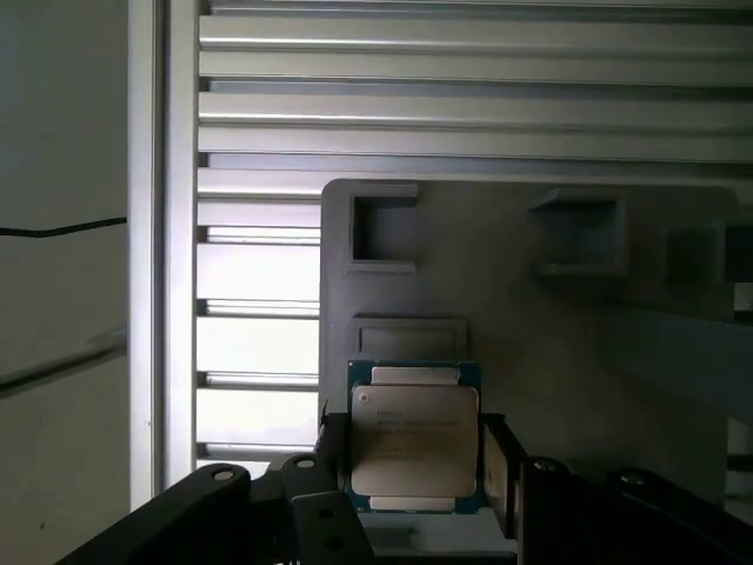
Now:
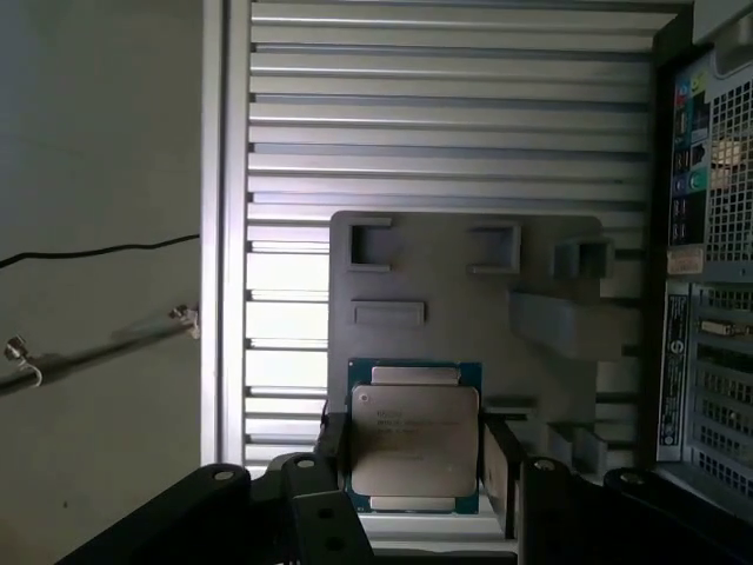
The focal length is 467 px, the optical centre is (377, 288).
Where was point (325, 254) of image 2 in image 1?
[314, 246]
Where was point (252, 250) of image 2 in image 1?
[206, 239]
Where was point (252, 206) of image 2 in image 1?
[205, 174]
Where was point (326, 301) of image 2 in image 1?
[316, 317]
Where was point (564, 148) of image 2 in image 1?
[680, 84]
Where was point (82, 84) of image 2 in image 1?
[58, 60]
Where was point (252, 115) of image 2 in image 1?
[204, 36]
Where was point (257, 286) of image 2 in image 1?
[213, 294]
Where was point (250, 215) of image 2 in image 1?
[202, 188]
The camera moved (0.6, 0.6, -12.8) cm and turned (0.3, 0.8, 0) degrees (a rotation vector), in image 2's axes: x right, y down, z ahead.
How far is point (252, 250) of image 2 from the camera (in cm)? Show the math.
In image 1: (206, 239)
Lens distortion: small
With the camera's turn undone = (206, 239) rotated by (-0.3, -0.8, 0) degrees = (199, 241)
Shift in x = 199 - 252 = -53 px
Pixels from centre = 199 - 377 = -178 px
Depth = (focal length * move right - pixels from centre * move ahead) / shift = (467 * 0.6 - (-178) * (-12.8)) / (-53) = (280.2 - 2278.4) / (-53) = -1998.2 / (-53) = 37.7 cm
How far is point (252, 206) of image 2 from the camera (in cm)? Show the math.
In image 1: (205, 174)
Lens distortion: small
With the camera's turn undone = (205, 174) rotated by (-0.3, -0.8, 0) degrees = (198, 176)
Shift in x = 198 - 252 = -54 px
Pixels from centre = 198 - 377 = -179 px
Depth = (focal length * move right - pixels from centre * move ahead) / shift = (467 * 0.6 - (-179) * (-12.8)) / (-54) = (280.2 - 2291.2) / (-54) = -2011 / (-54) = 37.2 cm
